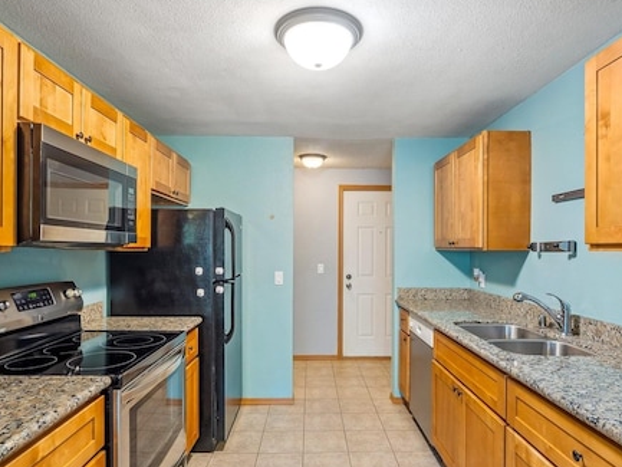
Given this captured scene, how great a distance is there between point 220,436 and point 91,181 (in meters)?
1.92

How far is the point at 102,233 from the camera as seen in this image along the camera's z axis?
191cm

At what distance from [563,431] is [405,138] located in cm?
289

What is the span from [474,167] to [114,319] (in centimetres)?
264

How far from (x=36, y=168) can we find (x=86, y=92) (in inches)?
25.4

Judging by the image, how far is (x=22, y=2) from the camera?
1.70 meters

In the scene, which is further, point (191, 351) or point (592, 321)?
point (191, 351)

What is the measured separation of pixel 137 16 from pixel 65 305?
4.82 ft

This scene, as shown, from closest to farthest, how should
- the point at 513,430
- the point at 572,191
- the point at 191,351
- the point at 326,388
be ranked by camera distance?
the point at 513,430 < the point at 572,191 < the point at 191,351 < the point at 326,388

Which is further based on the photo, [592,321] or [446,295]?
[446,295]

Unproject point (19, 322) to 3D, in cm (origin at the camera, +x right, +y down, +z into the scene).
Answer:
(-130, 40, 180)

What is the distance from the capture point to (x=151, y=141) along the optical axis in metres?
2.69

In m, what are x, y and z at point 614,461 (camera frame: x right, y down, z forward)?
(0.80, 0.60, 1.00)

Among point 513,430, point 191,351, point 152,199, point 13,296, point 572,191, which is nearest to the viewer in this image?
point 513,430

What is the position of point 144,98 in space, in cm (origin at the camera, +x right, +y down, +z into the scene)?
(-111, -90, 277)

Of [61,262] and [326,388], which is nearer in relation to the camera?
[61,262]

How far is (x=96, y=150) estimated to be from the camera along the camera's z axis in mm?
1911

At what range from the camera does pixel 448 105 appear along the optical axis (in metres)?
2.83

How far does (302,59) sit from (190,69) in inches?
30.8

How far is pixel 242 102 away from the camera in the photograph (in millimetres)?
2811

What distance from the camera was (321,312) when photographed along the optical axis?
5005 millimetres

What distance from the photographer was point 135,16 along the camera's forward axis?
5.89ft

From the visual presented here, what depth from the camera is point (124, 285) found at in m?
2.79
